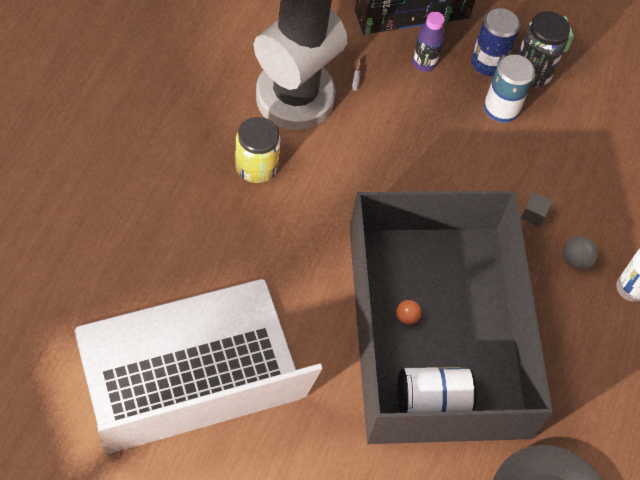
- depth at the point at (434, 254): 188 cm
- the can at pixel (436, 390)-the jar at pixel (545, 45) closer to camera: the can
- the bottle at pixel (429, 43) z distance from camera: 200 cm
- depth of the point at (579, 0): 219 cm
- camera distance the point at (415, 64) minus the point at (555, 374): 27 cm
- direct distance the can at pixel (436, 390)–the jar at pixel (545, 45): 68 cm
